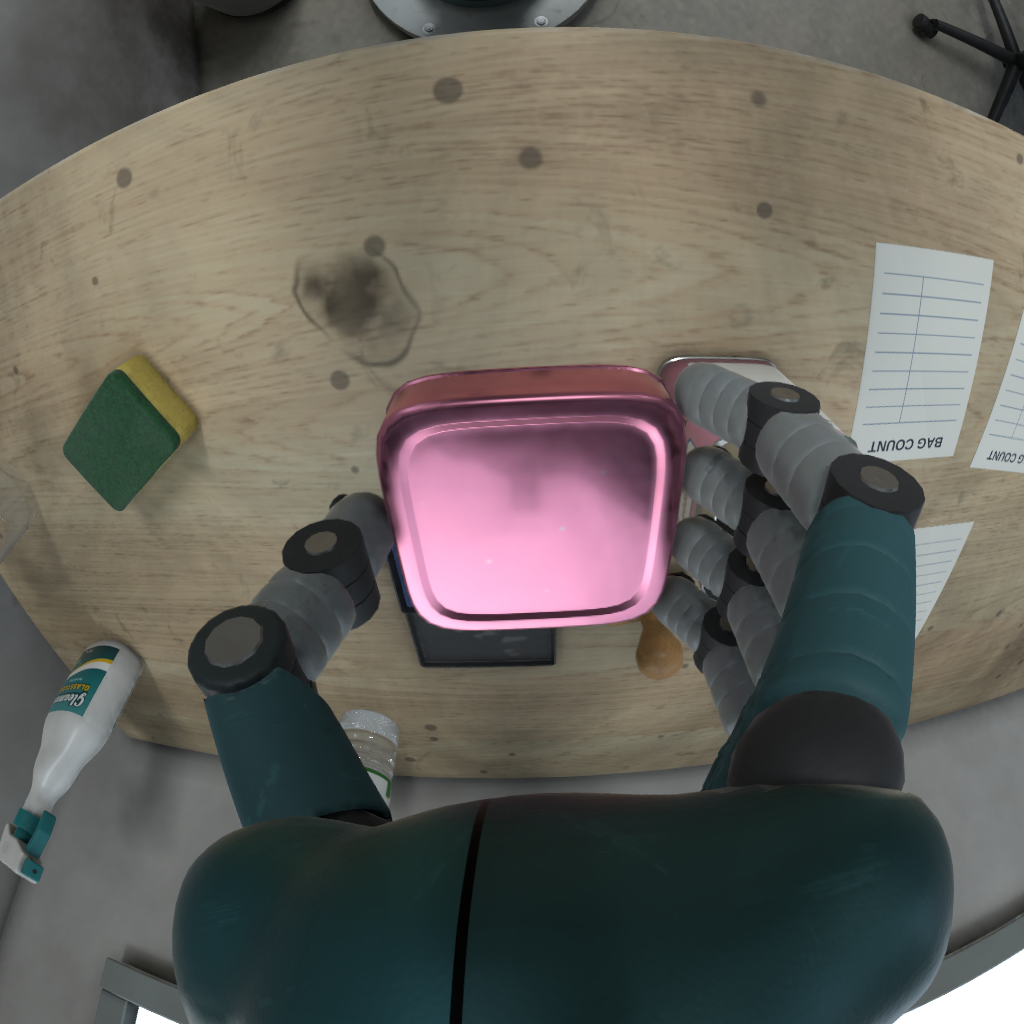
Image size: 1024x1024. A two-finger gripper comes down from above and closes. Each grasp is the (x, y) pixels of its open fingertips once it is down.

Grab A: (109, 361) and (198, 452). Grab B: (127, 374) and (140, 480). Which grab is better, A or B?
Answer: A

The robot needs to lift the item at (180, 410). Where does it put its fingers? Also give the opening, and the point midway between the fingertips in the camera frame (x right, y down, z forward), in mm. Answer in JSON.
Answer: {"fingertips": [[94, 384], [175, 474]], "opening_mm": 87, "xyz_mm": [-252, -55, 290]}

